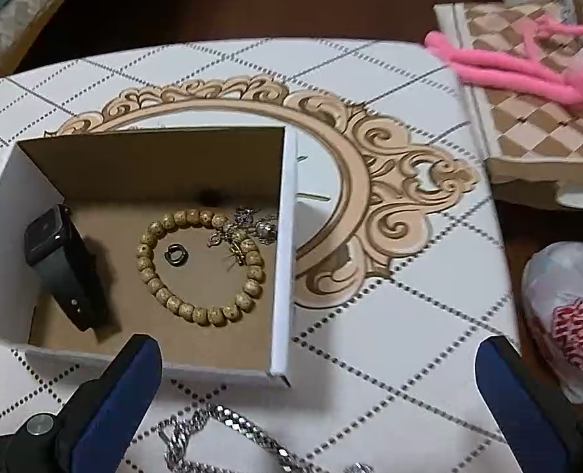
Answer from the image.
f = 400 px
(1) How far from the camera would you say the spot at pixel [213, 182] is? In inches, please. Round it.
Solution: 9 in
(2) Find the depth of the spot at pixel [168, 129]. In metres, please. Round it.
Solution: 0.20 m
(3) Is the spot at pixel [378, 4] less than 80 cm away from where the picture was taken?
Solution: Nope
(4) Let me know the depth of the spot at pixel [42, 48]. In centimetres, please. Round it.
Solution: 108 cm
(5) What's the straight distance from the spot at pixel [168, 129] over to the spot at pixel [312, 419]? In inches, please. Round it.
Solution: 7 in
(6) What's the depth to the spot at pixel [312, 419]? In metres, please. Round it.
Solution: 0.20 m
